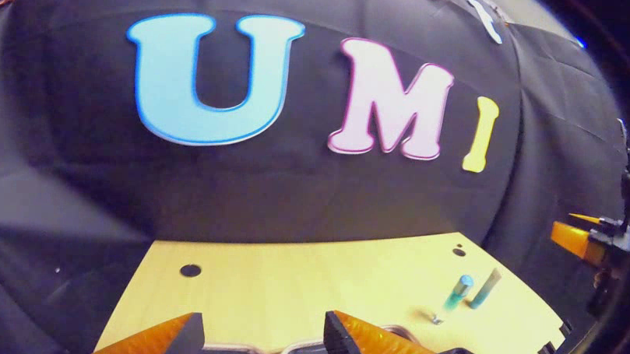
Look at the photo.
Q1. Nearer to camera: the point at column 216, row 115, or the wooden table @ column 297, row 285?
A1. the point at column 216, row 115

Q2. At what distance from the camera does the point at column 267, row 184 appear, in centimetres?
A2. 55.6 cm

Q3. How big is the depth gap between the point at column 196, row 268 and the teal-capped bottle @ column 457, row 291, in centimetres?
A3. 10.1 cm

Q4. Need depth of the point at column 51, row 225 from the camera. [centimetres]
A4. 33.7 cm

Q5. Compare the depth of the point at column 91, row 132 and the point at column 338, row 185; which is closer to the camera?
A5. the point at column 91, row 132

Q6. What depth does the camera see the point at column 294, row 138 at, in centimetres?
A6. 52.2 cm

